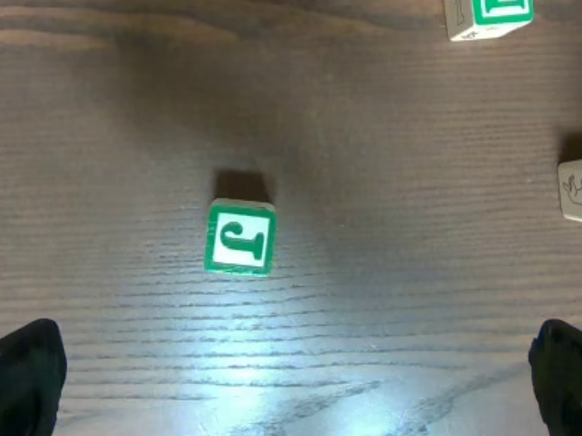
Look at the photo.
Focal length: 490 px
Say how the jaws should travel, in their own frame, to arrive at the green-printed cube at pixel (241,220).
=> 2.2 cm to the left, 3.8 cm down, 11.2 cm forward.
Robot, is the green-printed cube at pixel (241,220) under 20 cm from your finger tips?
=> Yes.
